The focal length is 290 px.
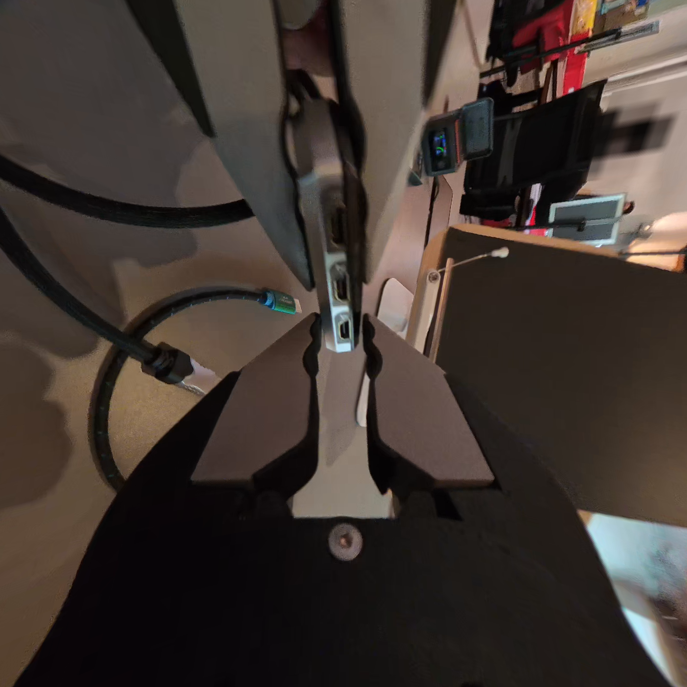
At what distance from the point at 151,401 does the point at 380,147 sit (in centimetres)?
19.7

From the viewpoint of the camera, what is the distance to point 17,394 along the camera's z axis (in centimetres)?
14.1

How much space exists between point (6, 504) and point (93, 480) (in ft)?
0.110

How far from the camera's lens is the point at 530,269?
33.0 cm

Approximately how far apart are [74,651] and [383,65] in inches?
5.67

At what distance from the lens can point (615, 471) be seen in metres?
0.325

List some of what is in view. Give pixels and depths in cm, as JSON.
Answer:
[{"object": "worktop", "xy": [54, 386], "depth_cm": 15.1}]

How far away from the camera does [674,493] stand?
32.7 cm

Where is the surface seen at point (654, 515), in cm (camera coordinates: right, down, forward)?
(35.1, 19.4, 32.5)

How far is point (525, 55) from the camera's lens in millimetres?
1830

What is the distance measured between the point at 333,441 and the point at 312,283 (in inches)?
11.33

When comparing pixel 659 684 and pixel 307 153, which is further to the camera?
pixel 307 153

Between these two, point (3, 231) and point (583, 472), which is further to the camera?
point (583, 472)

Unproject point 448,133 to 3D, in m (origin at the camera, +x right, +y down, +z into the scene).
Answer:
(0.154, -0.307, 0.421)

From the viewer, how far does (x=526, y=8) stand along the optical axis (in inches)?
66.02

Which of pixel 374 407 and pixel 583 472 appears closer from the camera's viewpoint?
pixel 374 407

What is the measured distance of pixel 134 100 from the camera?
0.160 m

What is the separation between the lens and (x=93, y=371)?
0.535ft
